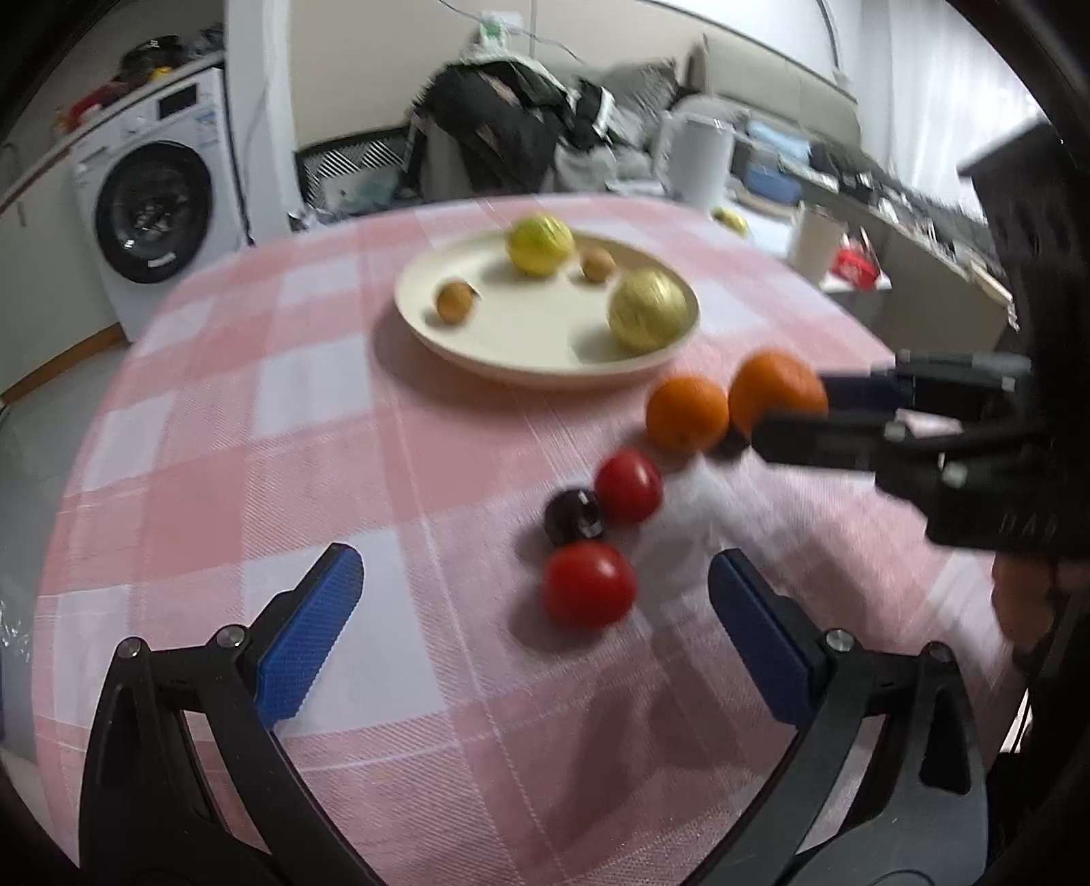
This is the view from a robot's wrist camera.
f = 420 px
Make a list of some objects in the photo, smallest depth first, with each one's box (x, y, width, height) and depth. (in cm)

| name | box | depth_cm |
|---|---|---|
| red cherry tomato | [544, 541, 93, 88] | 12.4 |
| dark round fruit | [544, 488, 60, 59] | 14.8 |
| red cherry tomato | [594, 448, 69, 75] | 15.7 |
| yellow-green round fruit | [608, 269, 83, 84] | 21.5 |
| small brown longan | [435, 281, 42, 44] | 24.5 |
| cream plate | [396, 231, 303, 158] | 25.7 |
| yellow-green round fruit | [507, 214, 69, 63] | 27.9 |
| small brown longan | [582, 247, 35, 37] | 29.6 |
| beige cup | [786, 203, 61, 83] | 53.6 |
| yellow-green round fruit | [712, 207, 38, 29] | 67.6 |
| white electric kettle | [653, 112, 82, 99] | 72.2 |
| gray pillow | [599, 60, 79, 68] | 114.8 |
| gray pillow | [672, 93, 77, 36] | 120.1 |

